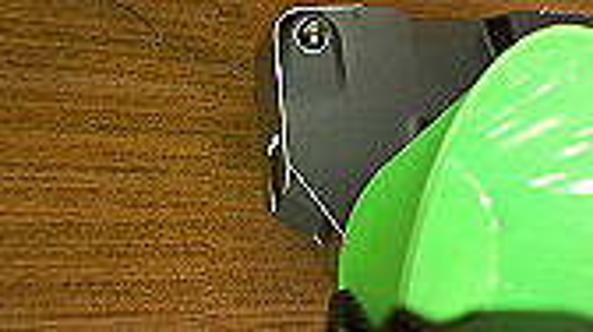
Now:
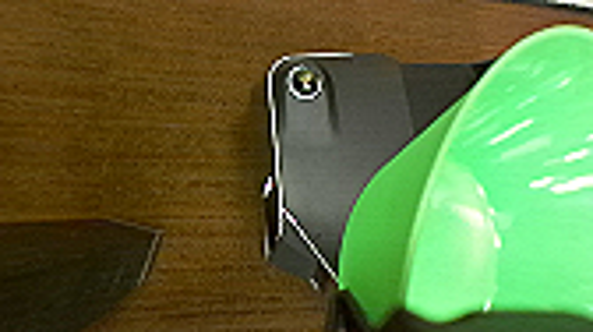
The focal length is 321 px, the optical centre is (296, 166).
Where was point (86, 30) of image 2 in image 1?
out of view
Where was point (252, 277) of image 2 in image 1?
hidden
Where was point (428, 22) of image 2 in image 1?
out of view
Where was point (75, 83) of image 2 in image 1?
out of view
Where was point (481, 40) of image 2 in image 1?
out of view
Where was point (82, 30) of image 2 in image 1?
out of view
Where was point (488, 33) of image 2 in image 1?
out of view
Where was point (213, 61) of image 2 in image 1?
out of view
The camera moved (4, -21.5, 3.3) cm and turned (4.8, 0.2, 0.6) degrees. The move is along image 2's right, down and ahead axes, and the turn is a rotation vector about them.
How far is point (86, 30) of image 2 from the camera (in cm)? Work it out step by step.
In image 1: out of view, so can't triangulate
Depth ≈ 72.1 cm
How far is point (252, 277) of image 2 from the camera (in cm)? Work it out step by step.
In image 1: hidden, so can't triangulate
Depth ≈ 72.3 cm
